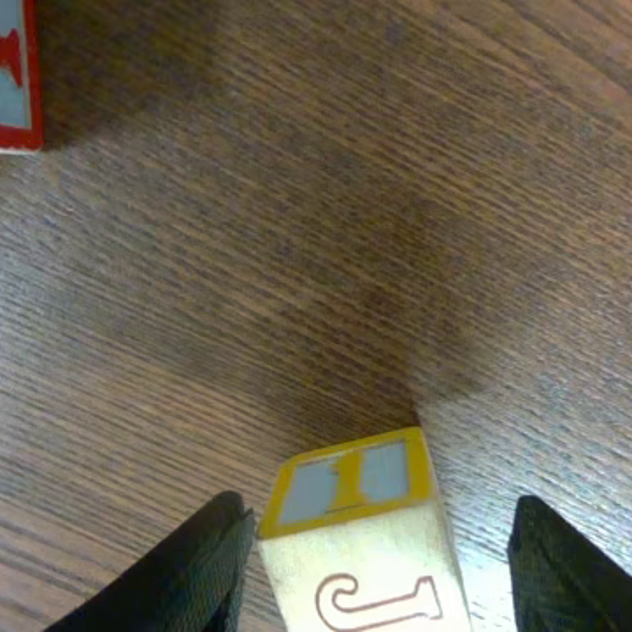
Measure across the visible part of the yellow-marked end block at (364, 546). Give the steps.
Actual size: about 2.9 cm
Edges: (267, 571), (446, 526)
Apparent size = sqrt((446 - 267)^2 + (571 - 526)^2) = 185 px
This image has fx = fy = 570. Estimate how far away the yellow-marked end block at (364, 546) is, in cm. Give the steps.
Depth = focal length * actual size / apparent size = 570 * 2.9 / 185 = 8.9 cm
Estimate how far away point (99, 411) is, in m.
0.119
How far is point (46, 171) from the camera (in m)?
0.109
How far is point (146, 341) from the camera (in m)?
0.116
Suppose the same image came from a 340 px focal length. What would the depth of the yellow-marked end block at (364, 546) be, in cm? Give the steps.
Depth = focal length * actual size / apparent size = 340 * 2.9 / 185 = 5.3 cm
